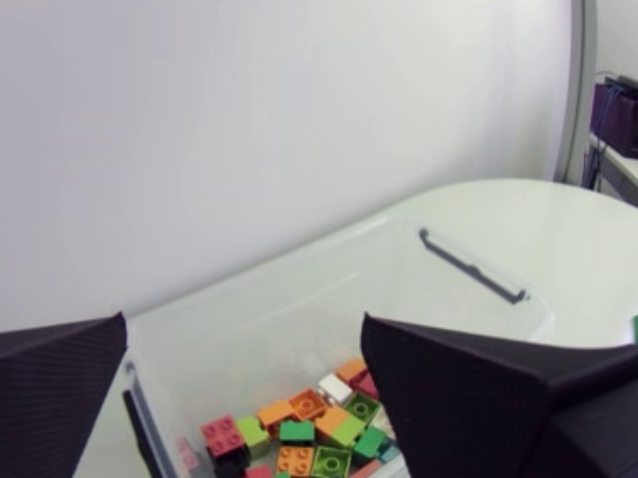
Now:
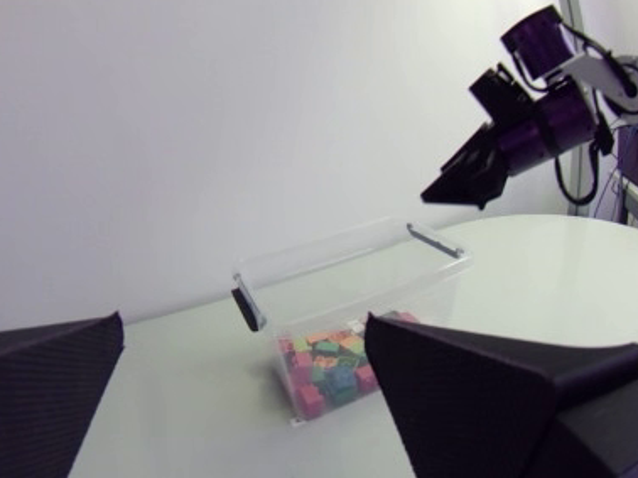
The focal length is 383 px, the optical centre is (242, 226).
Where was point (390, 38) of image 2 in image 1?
out of view
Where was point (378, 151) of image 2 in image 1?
[341, 95]
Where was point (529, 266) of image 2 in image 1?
[535, 257]
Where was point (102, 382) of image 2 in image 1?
on the gripper
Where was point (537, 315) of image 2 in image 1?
[563, 338]
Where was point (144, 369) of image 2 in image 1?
hidden
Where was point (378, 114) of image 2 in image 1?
[343, 43]
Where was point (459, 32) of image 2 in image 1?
out of view
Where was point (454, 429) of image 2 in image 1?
on the gripper
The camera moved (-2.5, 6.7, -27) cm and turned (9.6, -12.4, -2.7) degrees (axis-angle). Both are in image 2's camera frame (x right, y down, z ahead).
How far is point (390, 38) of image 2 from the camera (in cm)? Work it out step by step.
Match in image 1: out of view, so can't triangulate
Depth by eye ≈ 74.1 cm
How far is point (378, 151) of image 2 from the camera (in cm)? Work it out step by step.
Match in image 1: (341, 95)
Lens distortion: too large to triangulate
Depth by eye ≈ 80.8 cm
